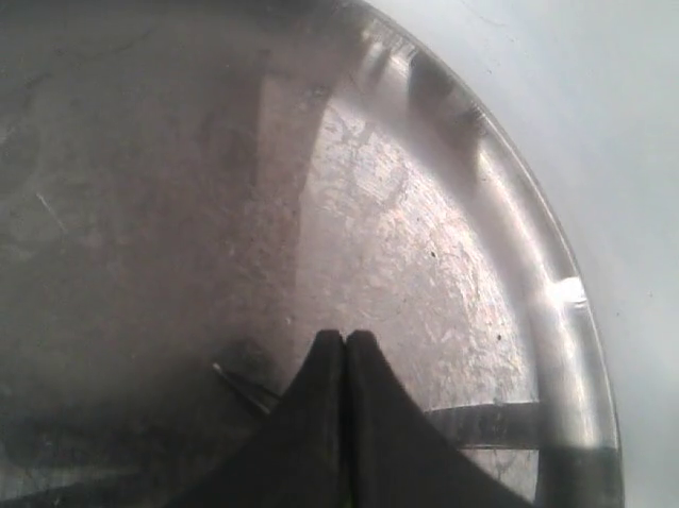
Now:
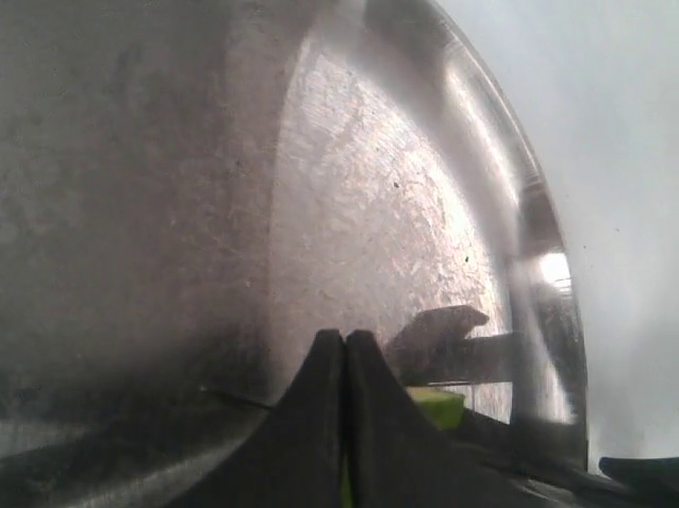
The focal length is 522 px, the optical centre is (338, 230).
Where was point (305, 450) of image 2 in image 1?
on the gripper
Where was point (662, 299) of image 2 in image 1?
out of view
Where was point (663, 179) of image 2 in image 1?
out of view
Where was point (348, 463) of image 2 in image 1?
on the gripper
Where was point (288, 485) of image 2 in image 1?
on the gripper
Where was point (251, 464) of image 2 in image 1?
on the gripper
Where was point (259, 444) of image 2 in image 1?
on the gripper
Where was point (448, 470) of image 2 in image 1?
on the gripper
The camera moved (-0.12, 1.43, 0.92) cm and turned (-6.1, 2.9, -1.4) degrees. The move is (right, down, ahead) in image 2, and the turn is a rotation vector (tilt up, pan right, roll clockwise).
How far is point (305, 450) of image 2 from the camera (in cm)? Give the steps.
Same point in image 1: it moves with the camera, so can't triangulate
Estimated depth ≈ 7.2 cm
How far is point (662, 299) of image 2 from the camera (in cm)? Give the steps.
Same point in image 1: out of view, so can't triangulate
Estimated depth ≈ 27.4 cm
